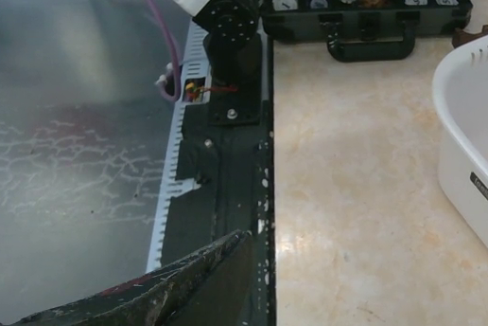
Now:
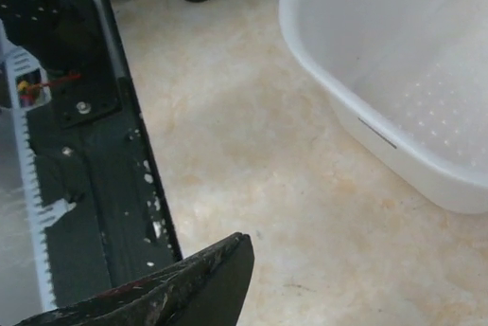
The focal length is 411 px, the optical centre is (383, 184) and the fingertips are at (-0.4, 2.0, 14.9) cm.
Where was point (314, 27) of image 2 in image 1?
[456, 98]
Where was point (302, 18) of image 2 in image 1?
[448, 89]
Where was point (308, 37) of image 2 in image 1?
[451, 103]
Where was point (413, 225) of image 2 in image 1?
[485, 289]
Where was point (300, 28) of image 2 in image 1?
[446, 95]
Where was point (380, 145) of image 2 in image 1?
[476, 207]
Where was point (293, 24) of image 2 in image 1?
[442, 90]
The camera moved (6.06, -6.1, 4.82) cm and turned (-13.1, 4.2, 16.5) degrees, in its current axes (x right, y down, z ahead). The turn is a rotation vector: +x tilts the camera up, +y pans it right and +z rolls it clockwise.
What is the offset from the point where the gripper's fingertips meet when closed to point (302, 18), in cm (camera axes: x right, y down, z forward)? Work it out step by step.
Same point in image 1: (448, 89)
Lens distortion: small
Without the rotation = (448, 89) rotated by (13.1, -4.2, -16.5) degrees = (376, -27)
Disparity in x = 376 - 302 = 74 px
Pixels from centre = 376 - 383 = -7 px
Depth = (focal length · move right - pixels from centre · move ahead) / disparity = (411 · 6.06 - (-7) · 4.82) / 74 = (2490.66 - (-33.74)) / 74 = 2524.4 / 74 = 34.1 cm
Right of the camera ≈ -6.8 cm
Down from the camera ≈ -13.9 cm
From the fingertips = (right, down, depth) - fingertips = (-6.8, -13.9, 34.1) - (-0.4, 2.0, 14.9) = (-6.4, -15.9, 19.2) cm
Is that point where the fingertips would close? no
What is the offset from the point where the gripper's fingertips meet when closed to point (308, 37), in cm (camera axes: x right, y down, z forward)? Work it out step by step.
Same point in image 1: (451, 103)
Lens distortion: small
Without the rotation = (451, 103) rotated by (13.1, -4.2, -16.5) degrees = (383, -12)
Disparity in x = 383 - 308 = 75 px
Pixels from centre = 383 - 383 = 0 px
Depth = (focal length · move right - pixels from centre · move ahead) / disparity = (411 · 6.06 - 0 · 4.82) / 75 = (2490.66 - 0) / 75 = 2490.66 / 75 = 33.2 cm
Right of the camera = (x - centre x) · depth / focal length = (308 - 383) · 33.2 / 411 = -6.1 cm
Down from the camera = (y - centre y) · depth / focal length = (37 - 184) · 33.2 / 411 = -11.9 cm
From the fingertips = (right, down, depth) - fingertips = (-6.1, -11.9, 33.2) - (-0.4, 2.0, 14.9) = (-5.7, -13.9, 18.3) cm
Is that point where the fingertips would close? no
